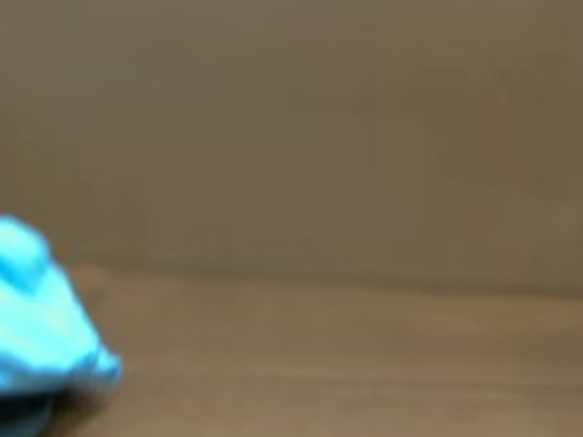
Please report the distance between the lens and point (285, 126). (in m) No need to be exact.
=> 0.59 m
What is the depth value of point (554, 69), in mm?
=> 595 mm
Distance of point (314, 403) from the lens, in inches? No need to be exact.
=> 19 in
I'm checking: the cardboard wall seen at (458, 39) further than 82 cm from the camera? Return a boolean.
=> False
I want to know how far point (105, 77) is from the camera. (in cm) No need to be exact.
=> 56 cm
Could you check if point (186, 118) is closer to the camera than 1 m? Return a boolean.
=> True
